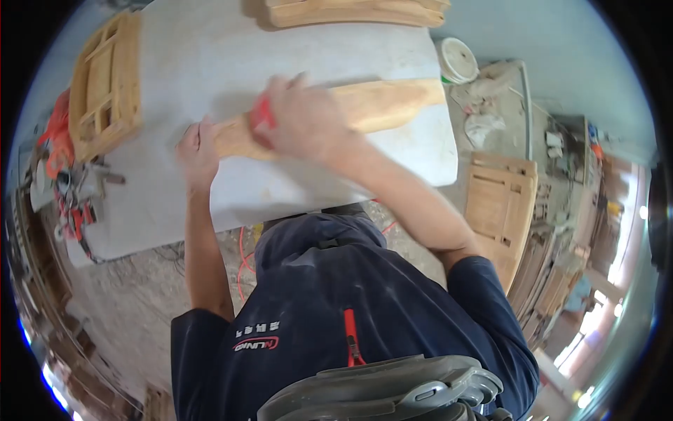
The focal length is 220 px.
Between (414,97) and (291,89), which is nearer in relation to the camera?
(291,89)

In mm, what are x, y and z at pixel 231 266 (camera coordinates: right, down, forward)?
(-703, 337, 1319)

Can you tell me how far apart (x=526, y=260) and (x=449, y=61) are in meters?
1.832

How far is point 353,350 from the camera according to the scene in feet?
0.520

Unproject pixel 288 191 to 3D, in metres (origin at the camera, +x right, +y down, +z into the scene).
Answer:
(-0.136, -0.071, 0.617)

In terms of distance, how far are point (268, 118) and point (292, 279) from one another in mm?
209

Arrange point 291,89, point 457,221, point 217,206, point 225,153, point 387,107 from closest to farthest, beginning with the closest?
point 291,89, point 457,221, point 225,153, point 387,107, point 217,206

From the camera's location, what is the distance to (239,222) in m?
0.598

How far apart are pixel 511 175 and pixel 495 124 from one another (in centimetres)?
40.2

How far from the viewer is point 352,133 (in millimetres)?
246

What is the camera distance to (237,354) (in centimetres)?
17.6

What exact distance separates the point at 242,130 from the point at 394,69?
517 mm

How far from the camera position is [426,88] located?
0.363 meters

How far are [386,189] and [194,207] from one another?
0.307 m

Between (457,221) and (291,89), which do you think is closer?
(291,89)

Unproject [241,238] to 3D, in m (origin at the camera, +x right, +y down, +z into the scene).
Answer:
(-0.604, 0.145, 1.298)

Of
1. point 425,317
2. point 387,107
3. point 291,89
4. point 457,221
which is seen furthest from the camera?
point 387,107

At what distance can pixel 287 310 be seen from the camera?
0.213 meters

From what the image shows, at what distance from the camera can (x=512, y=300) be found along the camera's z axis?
1.502 meters

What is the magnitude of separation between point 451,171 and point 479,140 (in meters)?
1.102

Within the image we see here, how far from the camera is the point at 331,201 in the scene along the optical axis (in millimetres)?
660

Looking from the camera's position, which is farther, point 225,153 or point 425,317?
point 225,153

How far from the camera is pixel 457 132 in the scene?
1.383 metres
